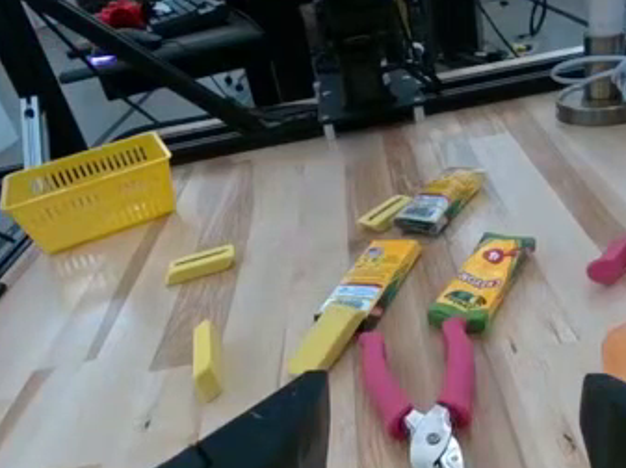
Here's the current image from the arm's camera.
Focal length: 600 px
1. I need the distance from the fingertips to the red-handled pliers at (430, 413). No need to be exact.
19 cm
